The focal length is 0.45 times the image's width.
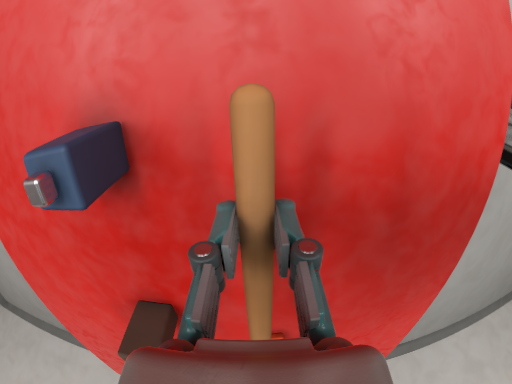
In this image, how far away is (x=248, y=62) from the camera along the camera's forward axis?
0.157 m

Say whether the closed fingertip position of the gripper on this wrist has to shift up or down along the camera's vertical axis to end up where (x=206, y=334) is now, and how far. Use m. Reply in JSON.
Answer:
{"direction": "down", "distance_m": 0.031}

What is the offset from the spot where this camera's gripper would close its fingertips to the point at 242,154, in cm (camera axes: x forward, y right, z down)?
(-2.7, -0.7, -4.0)

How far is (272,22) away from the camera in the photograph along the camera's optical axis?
0.464 feet

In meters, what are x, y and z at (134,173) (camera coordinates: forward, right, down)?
(0.199, -0.117, -0.018)

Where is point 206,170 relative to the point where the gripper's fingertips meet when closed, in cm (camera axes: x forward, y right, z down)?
(6.4, -4.4, -4.1)

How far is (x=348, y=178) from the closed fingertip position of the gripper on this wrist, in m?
0.115

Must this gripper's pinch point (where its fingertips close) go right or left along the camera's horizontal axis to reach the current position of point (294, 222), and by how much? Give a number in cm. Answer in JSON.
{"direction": "right", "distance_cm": 2.0}

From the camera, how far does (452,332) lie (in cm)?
213.0

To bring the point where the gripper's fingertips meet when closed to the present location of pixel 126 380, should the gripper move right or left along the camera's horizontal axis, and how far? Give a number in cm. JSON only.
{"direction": "left", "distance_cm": 3.2}

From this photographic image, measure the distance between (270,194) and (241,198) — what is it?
15 mm

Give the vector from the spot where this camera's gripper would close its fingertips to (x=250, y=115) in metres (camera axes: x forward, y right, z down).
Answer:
(-0.037, -0.003, -0.056)

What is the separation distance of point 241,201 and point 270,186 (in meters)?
0.017

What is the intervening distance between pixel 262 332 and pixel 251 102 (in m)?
0.189

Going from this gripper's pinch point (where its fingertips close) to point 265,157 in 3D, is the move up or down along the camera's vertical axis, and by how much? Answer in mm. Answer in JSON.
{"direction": "up", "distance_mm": 39}

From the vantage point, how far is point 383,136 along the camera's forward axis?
182 millimetres

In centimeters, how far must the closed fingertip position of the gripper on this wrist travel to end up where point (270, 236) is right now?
0.9

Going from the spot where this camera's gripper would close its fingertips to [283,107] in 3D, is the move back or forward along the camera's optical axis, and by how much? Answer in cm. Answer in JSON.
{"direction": "forward", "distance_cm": 3.9}

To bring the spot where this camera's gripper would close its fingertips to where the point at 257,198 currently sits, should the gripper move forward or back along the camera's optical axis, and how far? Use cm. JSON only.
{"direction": "back", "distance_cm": 1.7}

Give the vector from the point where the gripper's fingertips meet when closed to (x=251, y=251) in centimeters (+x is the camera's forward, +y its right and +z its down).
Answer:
(0.0, -0.3, 1.4)
